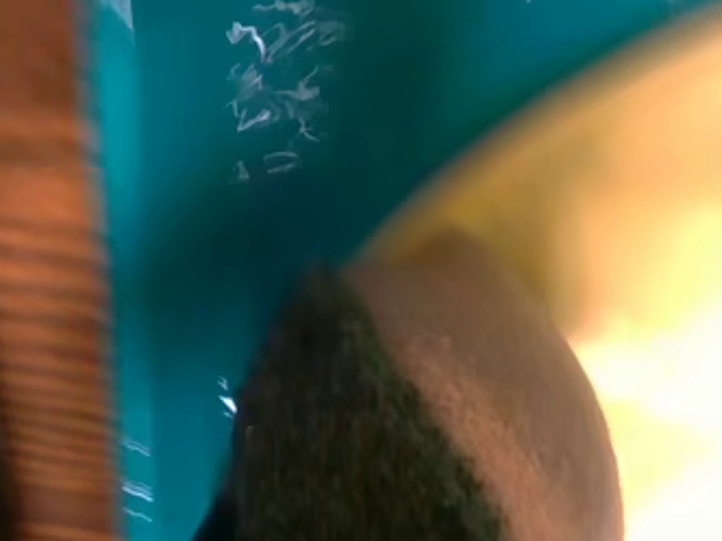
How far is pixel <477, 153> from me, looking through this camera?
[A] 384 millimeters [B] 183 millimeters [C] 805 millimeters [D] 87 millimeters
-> D
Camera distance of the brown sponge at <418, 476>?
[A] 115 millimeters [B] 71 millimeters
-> B
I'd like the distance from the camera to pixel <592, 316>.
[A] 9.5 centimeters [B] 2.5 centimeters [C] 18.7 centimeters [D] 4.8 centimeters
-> A
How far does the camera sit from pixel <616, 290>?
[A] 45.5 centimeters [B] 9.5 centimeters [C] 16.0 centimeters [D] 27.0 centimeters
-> B
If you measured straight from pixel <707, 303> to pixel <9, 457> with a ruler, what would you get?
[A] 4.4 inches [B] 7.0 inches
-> A
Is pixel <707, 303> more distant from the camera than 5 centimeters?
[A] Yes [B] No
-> A
